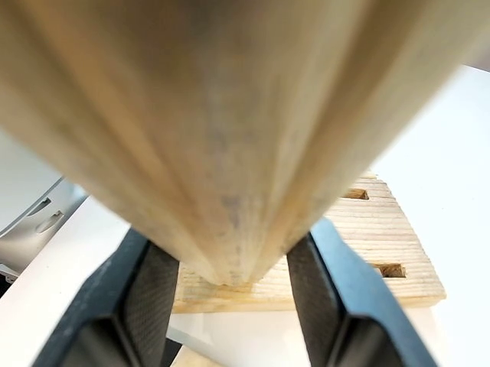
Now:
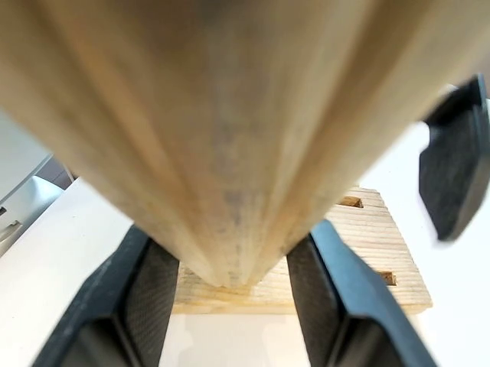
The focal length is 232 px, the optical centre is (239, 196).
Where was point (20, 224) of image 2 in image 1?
[62, 214]
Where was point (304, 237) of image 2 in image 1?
on the gripper
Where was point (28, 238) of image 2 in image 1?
[70, 225]
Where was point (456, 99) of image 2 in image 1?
hidden
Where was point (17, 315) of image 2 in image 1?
[65, 290]
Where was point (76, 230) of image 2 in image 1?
[111, 217]
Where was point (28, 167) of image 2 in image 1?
hidden
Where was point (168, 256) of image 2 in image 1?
on the gripper
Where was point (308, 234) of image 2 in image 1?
on the gripper
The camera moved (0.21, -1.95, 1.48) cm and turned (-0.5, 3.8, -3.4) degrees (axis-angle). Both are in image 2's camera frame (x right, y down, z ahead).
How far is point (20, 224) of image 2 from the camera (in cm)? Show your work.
Same point in image 1: (62, 214)
Lens distortion: small
Corrected for the turn = (62, 214) rotated by (0.5, -3.8, 3.4) degrees = (36, 201)
Disparity in y = 201 − 224 = -23 px
Pixels from centre = 201 − 196 = 5 px
Depth = (focal length × move down − pixels from centre × move ahead) / disparity = (232 × (-1.95) − 5 × 1.48) / (-23) = (-452.4 − 7.4) / (-23) = -459.8 / (-23) = 20.0 cm
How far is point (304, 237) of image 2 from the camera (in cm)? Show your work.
Same point in image 1: it moves with the camera, so can't triangulate
Estimated depth ≈ 7.1 cm
